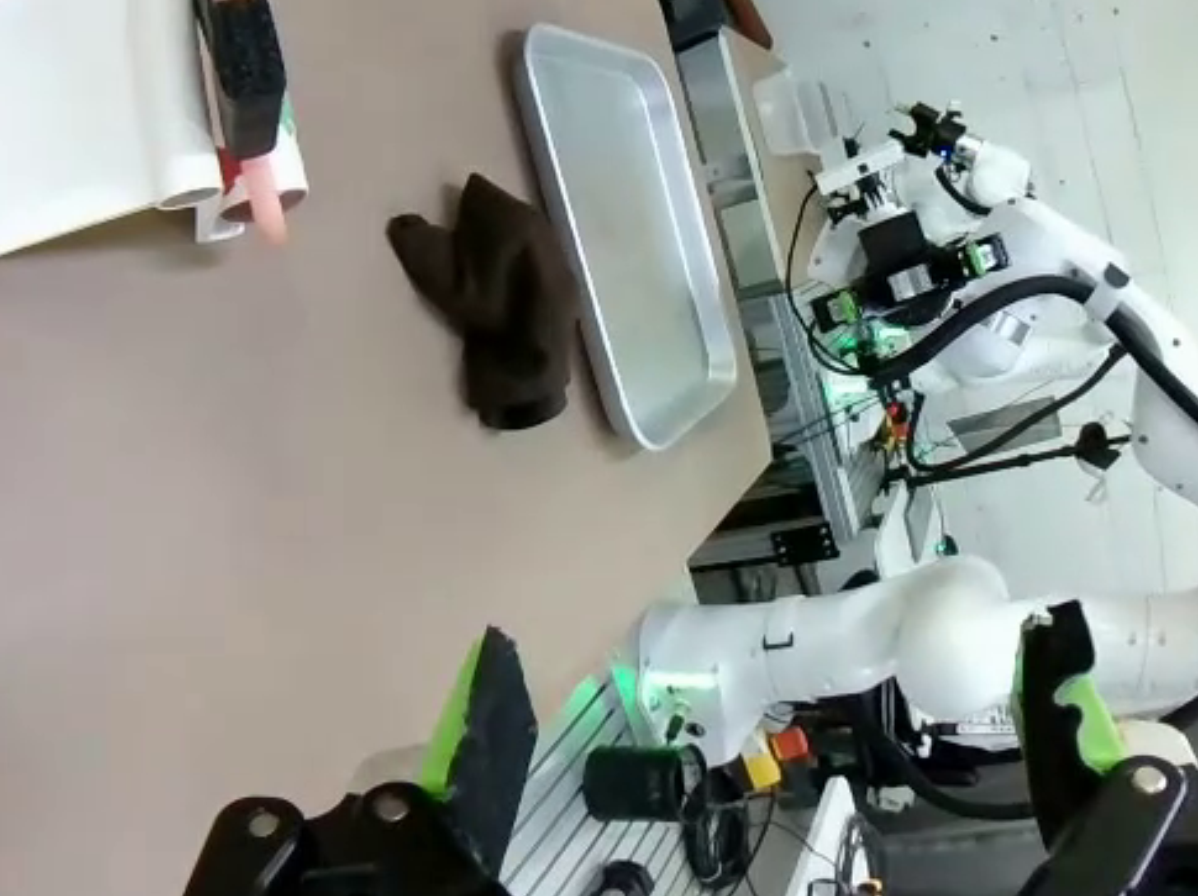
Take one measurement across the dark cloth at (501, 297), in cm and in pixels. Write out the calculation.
True size ≈ 14.4 cm
Opposite edges: (458, 209), (557, 411)
Apparent size = √((557 − 458)² + (411 − 209)²) = 225 px
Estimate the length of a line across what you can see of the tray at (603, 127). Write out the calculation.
True size ≈ 36.6 cm
Opposite edges: (580, 35), (682, 434)
Apparent size = √((682 − 580)² + (434 − 35)²) = 412 px
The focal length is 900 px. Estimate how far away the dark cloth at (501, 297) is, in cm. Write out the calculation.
Distance = focal length × true size / apparent size = 900 × 14.4 / 225 = 57.6 cm
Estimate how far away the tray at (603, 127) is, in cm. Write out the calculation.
Distance = focal length × true size / apparent size = 900 × 36.6 / 412 = 80.0 cm
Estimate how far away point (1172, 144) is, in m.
3.218
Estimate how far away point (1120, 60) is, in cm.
324.8
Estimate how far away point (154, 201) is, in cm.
27.7
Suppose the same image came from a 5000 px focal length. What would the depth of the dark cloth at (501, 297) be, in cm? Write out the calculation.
Distance = focal length × true size / apparent size = 5000 × 14.4 / 225 = 320.0 cm
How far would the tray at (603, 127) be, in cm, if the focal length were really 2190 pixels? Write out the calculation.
Distance = focal length × true size / apparent size = 2190 × 36.6 / 412 = 194.5 cm
